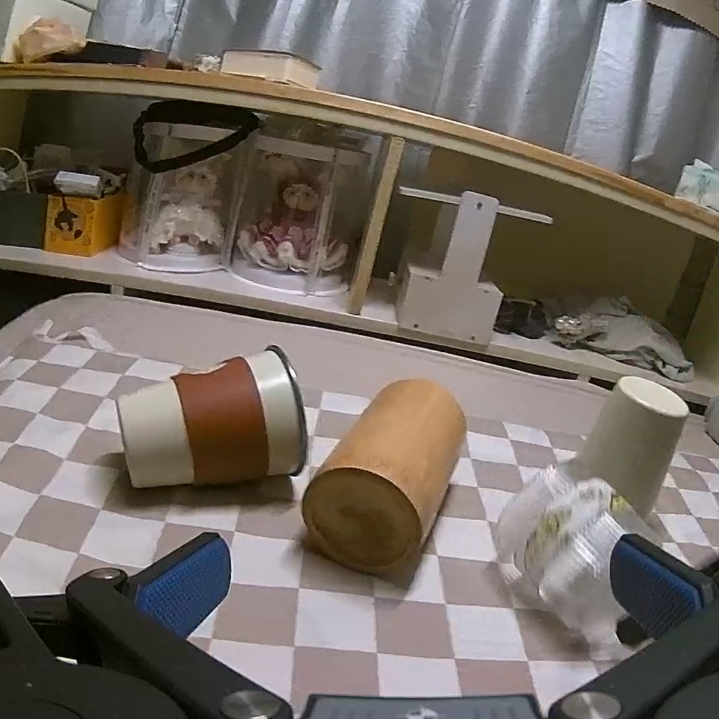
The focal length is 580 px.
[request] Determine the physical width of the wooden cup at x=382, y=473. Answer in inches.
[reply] About 2.6 inches
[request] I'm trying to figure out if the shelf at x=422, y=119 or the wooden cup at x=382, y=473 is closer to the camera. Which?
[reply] The wooden cup
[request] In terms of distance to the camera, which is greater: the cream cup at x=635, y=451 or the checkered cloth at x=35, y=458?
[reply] The cream cup
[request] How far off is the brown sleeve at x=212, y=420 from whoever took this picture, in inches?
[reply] About 11.9 inches
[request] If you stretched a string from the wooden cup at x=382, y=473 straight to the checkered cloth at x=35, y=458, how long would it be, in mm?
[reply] About 219 millimeters
